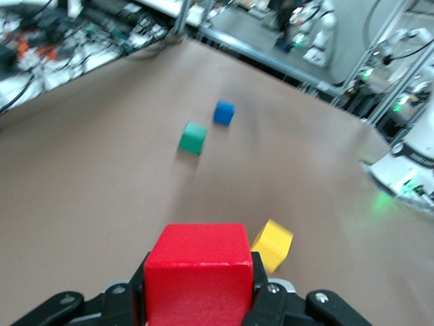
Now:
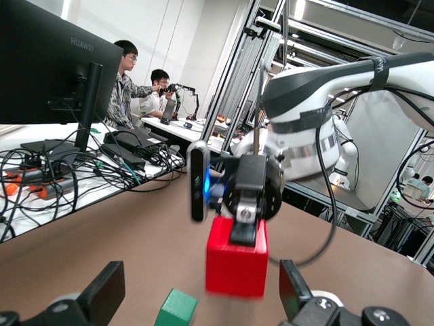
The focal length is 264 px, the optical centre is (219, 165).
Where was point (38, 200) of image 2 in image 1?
[52, 61]
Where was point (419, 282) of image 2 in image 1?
[365, 134]
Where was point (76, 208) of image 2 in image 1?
[87, 70]
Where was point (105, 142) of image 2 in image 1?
[85, 6]
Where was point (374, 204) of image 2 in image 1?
[343, 79]
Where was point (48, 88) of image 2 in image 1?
out of view
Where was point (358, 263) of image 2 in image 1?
[322, 120]
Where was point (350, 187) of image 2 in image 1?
[325, 64]
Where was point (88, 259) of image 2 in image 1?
[115, 107]
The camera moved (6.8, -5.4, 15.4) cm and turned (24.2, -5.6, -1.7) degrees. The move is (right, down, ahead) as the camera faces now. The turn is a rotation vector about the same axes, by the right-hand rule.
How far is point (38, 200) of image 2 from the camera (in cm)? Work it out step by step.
Same point in image 1: (52, 61)
Lens distortion: small
Corrected for the turn = (52, 61) rotated by (-24.2, 5.6, 1.7) degrees = (97, 176)
Parallax in x = 97 - 38 = 59 px
Pixels from centre = 97 - 219 = -122 px
Depth = (focal length * move right - pixels from centre * move ahead) / parallax = (264 * 6.8 - (-122) * 15.4) / 59 = (1795.2 - (-1878.8)) / 59 = 3674 / 59 = 62.3 cm
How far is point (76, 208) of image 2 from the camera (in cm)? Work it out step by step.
Same point in image 1: (87, 70)
Lens distortion: small
Corrected for the turn = (87, 70) rotated by (-24.2, 5.6, 1.7) degrees = (125, 184)
Parallax in x = 125 - 76 = 49 px
Pixels from centre = 125 - 219 = -94 px
Depth = (focal length * move right - pixels from centre * move ahead) / parallax = (264 * 6.8 - (-94) * 15.4) / 49 = (1795.2 - (-1447.6)) / 49 = 3242.8 / 49 = 66.2 cm
